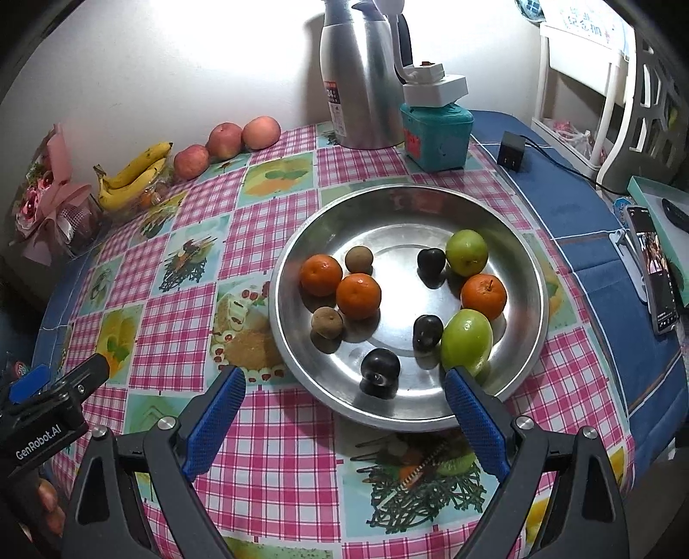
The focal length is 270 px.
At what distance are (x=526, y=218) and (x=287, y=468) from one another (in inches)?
13.57

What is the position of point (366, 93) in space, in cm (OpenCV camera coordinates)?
(3.2, -28.1, 28.7)

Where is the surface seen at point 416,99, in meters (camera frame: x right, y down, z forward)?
(0.085, -0.229, 0.235)

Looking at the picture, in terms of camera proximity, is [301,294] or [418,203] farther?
[418,203]

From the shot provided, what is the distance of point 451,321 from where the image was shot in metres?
0.17

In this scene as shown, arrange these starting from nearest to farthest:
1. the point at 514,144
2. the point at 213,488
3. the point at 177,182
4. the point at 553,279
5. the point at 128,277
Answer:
the point at 213,488 < the point at 553,279 < the point at 514,144 < the point at 128,277 < the point at 177,182

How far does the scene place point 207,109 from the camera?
0.38 meters

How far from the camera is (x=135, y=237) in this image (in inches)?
14.21

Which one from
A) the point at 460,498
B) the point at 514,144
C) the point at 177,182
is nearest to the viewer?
the point at 460,498

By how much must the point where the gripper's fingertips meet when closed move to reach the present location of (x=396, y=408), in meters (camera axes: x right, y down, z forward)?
(0.035, 0.040, 0.035)

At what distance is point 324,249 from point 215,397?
190 mm

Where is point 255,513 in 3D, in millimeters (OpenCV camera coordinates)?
(-64, 158, 135)

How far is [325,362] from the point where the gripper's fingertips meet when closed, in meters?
0.07

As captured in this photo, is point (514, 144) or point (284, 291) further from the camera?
point (514, 144)

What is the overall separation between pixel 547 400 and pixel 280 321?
8.66 inches

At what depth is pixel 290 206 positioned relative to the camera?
0.31m

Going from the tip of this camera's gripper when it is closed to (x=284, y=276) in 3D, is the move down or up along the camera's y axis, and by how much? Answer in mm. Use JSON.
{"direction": "up", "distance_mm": 53}

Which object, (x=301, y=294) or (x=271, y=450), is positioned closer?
(x=271, y=450)

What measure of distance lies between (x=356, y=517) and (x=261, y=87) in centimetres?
62.0

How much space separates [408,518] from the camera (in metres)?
0.12

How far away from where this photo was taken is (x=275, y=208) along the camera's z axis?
0.32 m

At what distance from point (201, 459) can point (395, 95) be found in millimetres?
425

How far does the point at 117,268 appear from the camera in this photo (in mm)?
335

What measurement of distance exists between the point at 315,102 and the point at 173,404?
0.54 m

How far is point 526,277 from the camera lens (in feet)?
0.61

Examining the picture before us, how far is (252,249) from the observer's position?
285 mm

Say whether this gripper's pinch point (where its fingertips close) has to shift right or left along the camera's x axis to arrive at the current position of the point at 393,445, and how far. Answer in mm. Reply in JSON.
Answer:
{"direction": "right", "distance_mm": 33}
